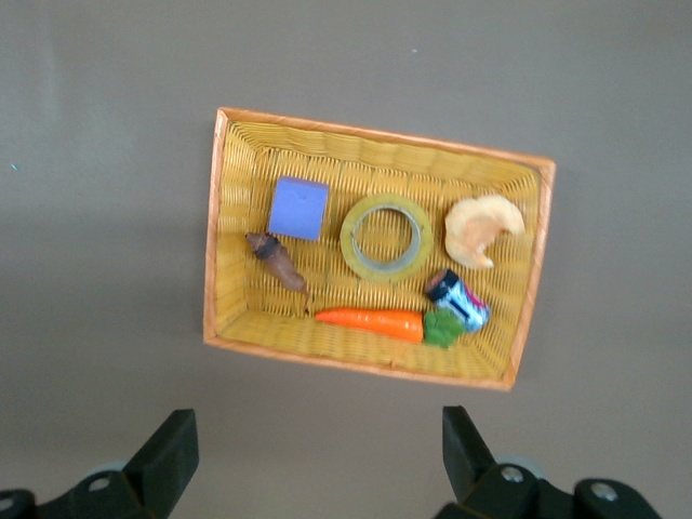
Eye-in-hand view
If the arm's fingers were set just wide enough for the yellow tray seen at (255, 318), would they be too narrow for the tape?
no
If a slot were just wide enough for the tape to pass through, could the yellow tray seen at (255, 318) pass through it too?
no
